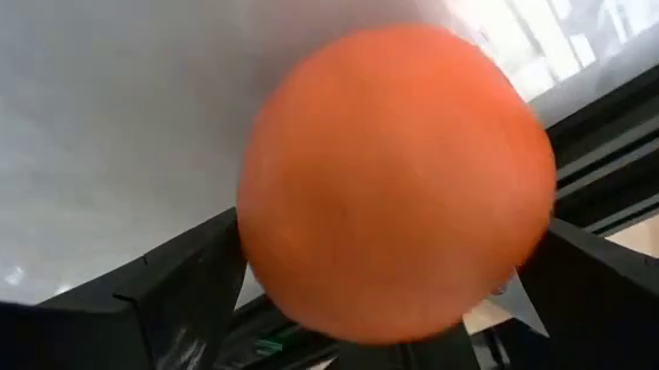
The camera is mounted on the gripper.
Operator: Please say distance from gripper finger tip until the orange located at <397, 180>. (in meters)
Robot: 0.048 m
